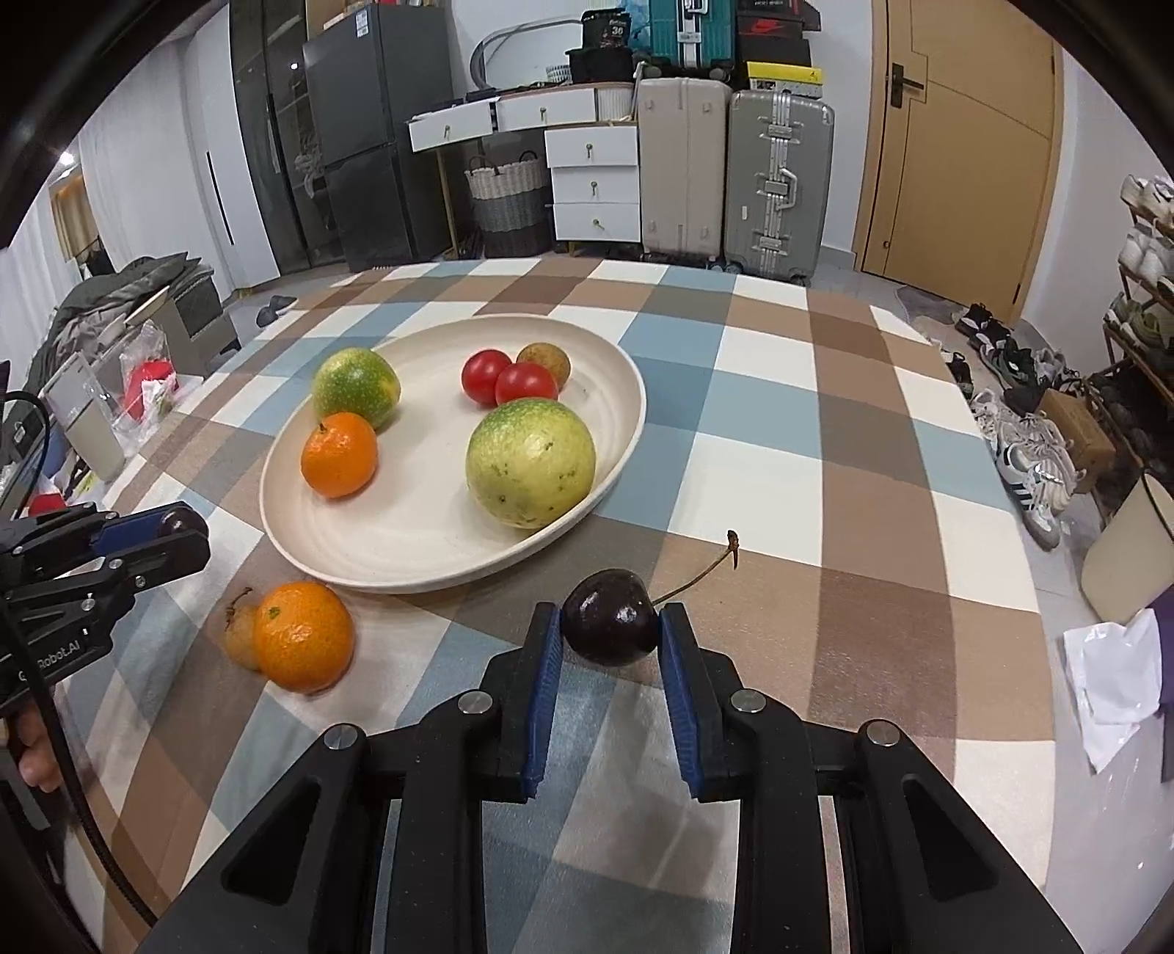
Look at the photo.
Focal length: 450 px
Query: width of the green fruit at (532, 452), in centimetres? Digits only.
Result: 5.2
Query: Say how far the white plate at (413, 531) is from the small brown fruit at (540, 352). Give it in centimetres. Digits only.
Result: 12.4
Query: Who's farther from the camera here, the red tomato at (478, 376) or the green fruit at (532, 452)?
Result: red tomato
